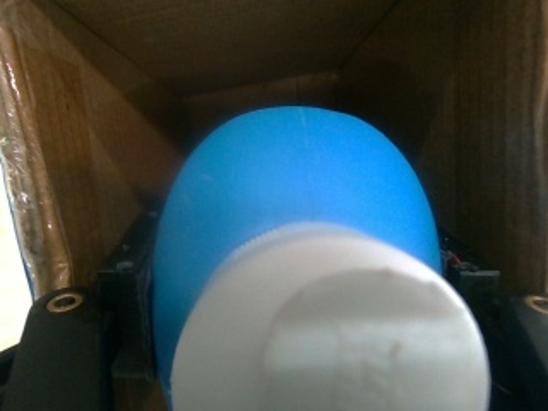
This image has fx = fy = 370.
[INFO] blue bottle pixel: (298, 180)
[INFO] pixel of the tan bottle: not found
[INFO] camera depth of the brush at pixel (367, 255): brush not found
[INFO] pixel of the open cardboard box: (84, 136)
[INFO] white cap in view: YES
